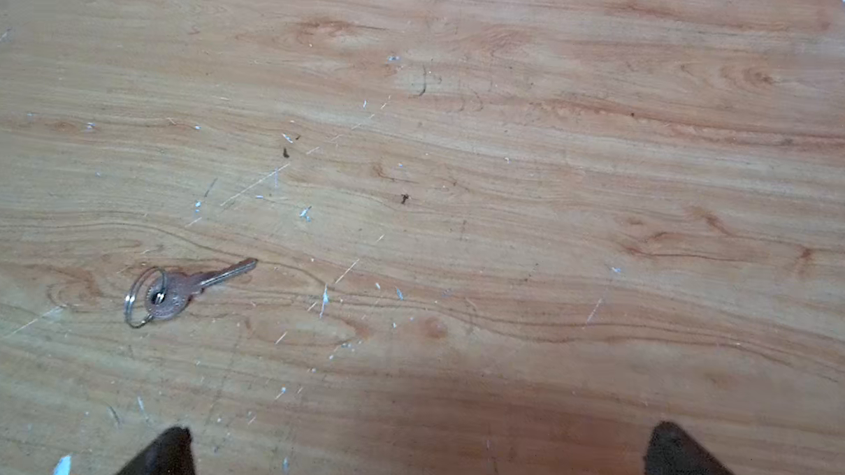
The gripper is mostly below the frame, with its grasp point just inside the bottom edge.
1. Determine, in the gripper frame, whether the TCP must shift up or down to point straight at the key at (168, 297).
Down.
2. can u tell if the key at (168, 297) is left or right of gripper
Left.
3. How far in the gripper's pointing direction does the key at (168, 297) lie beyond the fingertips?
Approximately 0.093 meters.
